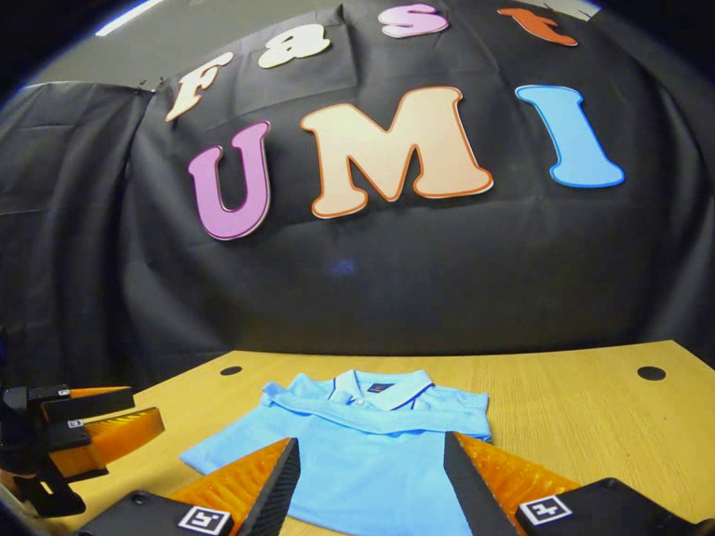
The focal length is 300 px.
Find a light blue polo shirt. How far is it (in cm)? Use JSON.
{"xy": [366, 420], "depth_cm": 37.0}
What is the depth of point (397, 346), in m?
0.616
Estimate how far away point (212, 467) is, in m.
0.265
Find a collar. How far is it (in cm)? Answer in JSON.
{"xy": [411, 382], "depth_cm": 46.0}
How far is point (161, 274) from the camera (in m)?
0.716
